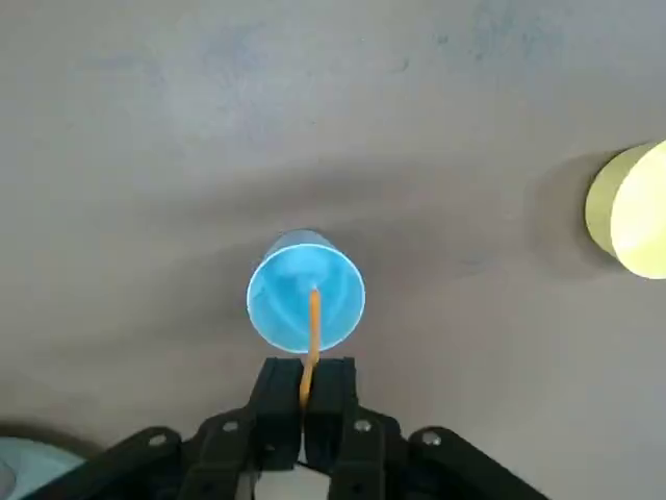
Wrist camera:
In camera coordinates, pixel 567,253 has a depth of 37.0 cm.
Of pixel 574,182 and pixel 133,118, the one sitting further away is pixel 574,182.
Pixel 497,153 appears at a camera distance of 33.4 cm.
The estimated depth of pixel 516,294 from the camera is 37.4 cm.
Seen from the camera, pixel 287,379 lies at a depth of 12.8 cm.
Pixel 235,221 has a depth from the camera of 32.1 cm.
